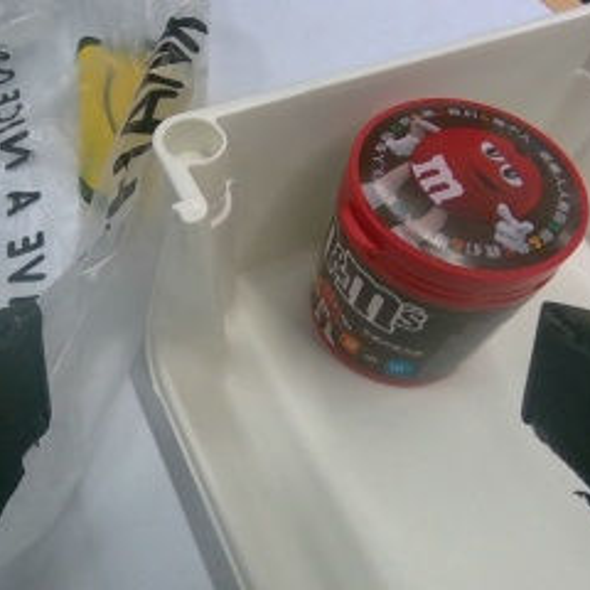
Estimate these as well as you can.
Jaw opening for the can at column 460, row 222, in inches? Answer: 2.4 inches
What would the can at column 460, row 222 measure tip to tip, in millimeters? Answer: 90 millimeters
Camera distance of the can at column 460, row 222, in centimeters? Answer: 13.3 centimeters
